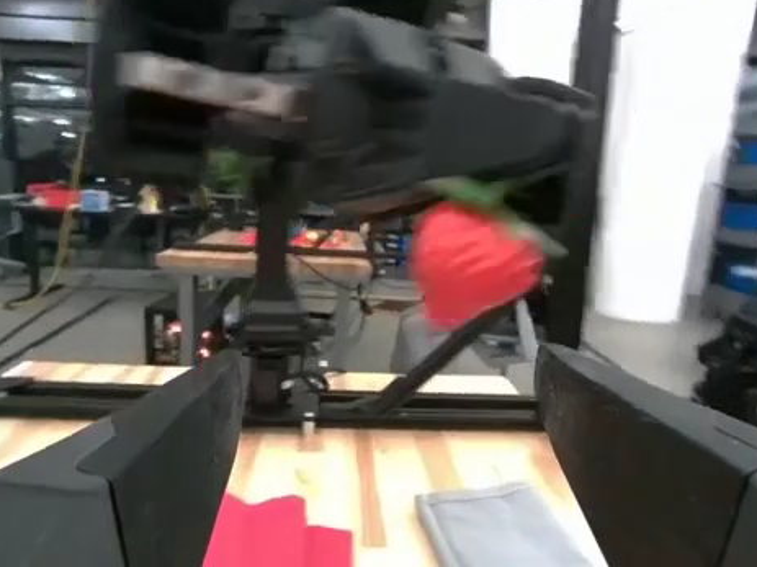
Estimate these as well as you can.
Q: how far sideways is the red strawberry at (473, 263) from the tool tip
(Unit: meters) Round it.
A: That's 0.02 meters right.
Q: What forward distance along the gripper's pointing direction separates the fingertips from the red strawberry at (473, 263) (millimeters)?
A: About 30 millimeters.
